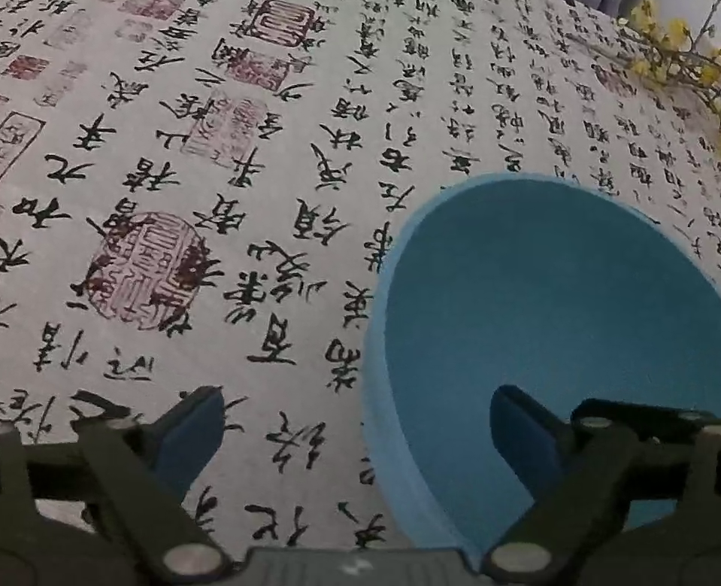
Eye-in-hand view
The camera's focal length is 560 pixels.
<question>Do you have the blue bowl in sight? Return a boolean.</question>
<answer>true</answer>
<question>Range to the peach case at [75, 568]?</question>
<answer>no peach case visible</answer>
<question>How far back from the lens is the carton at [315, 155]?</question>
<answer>not visible</answer>
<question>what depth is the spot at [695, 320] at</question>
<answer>7.5 in</answer>
